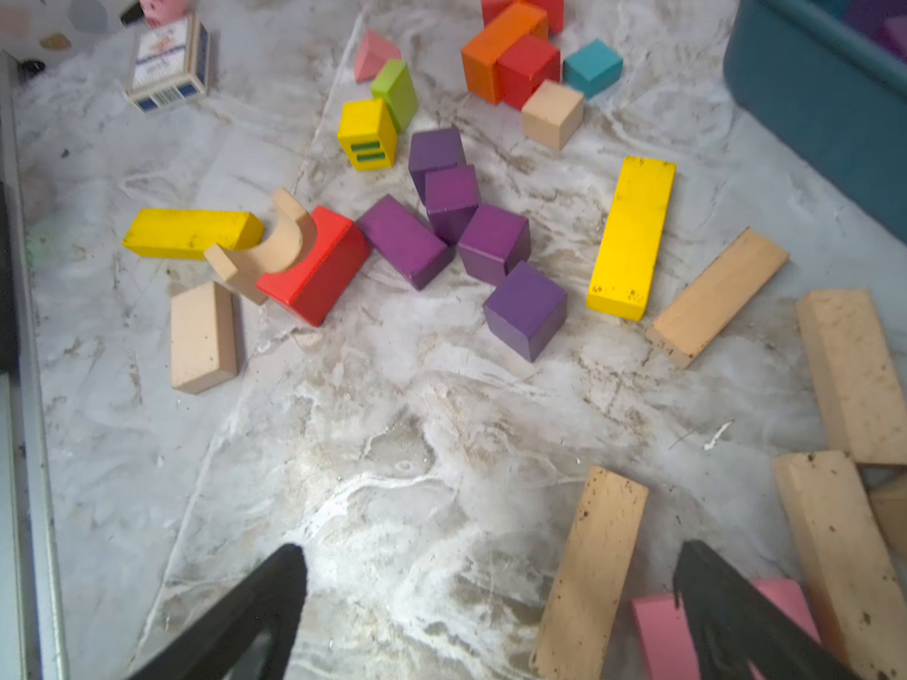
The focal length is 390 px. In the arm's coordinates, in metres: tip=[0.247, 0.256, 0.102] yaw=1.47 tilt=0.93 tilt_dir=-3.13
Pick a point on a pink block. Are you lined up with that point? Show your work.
Pink block: at (660, 621)
Where the gripper would land if it went straight down: (521, 556)
Error right in the image: about 0.052 m
Error up in the image: about -0.019 m
Image right, in the arm's axes = (cos(yaw), sin(yaw)) = (cos(1.47), sin(1.47)) = (0.101, 0.995)
Image up, in the arm's axes = (-sin(yaw), cos(yaw)) = (-0.995, 0.101)
Move = error right * image right + error up * image up = 0.052 * (0.101, 0.995) + (-0.019) * (-0.995, 0.101) = (0.024, 0.050) m
New position = tip + move = (0.247, 0.256) + (0.024, 0.050) = (0.271, 0.306) m
Distance to move = sqrt(0.024^2 + 0.050^2) = 0.055 m
Lined up (within 0.02 m)? 0.055 >= 0.02, so no
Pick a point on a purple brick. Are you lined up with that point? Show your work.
Purple brick: at (418, 254)
Where the gripper would land if it went straight down: (521, 556)
Error right in the image: about -0.055 m
Error up in the image: about 0.143 m
Image right, in the arm's axes = (cos(yaw), sin(yaw)) = (cos(1.47), sin(1.47)) = (0.101, 0.995)
Image up, in the arm's axes = (-sin(yaw), cos(yaw)) = (-0.995, 0.101)
Move = error right * image right + error up * image up = -0.055 * (0.101, 0.995) + 0.143 * (-0.995, 0.101) = (-0.148, -0.040) m
New position = tip + move = (0.247, 0.256) + (-0.148, -0.040) = (0.099, 0.216) m
Distance to move = sqrt((-0.148)^2 + (-0.040)^2) = 0.153 m
Lined up (within 0.02 m)? 0.153 >= 0.02, so no
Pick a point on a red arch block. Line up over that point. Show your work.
Red arch block: at (307, 288)
Where the gripper would land if it went straight down: (521, 556)
Error right in the image: about -0.113 m
Error up in the image: about 0.121 m
Image right, in the arm's axes = (cos(yaw), sin(yaw)) = (cos(1.47), sin(1.47)) = (0.101, 0.995)
Image up, in the arm's axes = (-sin(yaw), cos(yaw)) = (-0.995, 0.101)
Move = error right * image right + error up * image up = -0.113 * (0.101, 0.995) + 0.121 * (-0.995, 0.101) = (-0.132, -0.100) m
New position = tip + move = (0.247, 0.256) + (-0.132, -0.100) = (0.115, 0.156) m
Distance to move = sqrt((-0.132)^2 + (-0.100)^2) = 0.166 m
Already lined up (within 0.02 m)? 0.166 >= 0.02, so no
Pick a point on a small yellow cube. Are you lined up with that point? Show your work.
Small yellow cube: at (369, 137)
Where the gripper would land if it went straight down: (521, 556)
Error right in the image: about -0.091 m
Error up in the image: about 0.223 m
Image right, in the arm's axes = (cos(yaw), sin(yaw)) = (cos(1.47), sin(1.47)) = (0.101, 0.995)
Image up, in the arm's axes = (-sin(yaw), cos(yaw)) = (-0.995, 0.101)
Move = error right * image right + error up * image up = -0.091 * (0.101, 0.995) + 0.223 * (-0.995, 0.101) = (-0.231, -0.068) m
New position = tip + move = (0.247, 0.256) + (-0.231, -0.068) = (0.016, 0.188) m
Distance to move = sqrt((-0.231)^2 + (-0.068)^2) = 0.241 m
Lined up (within 0.02 m)? 0.241 >= 0.02, so no
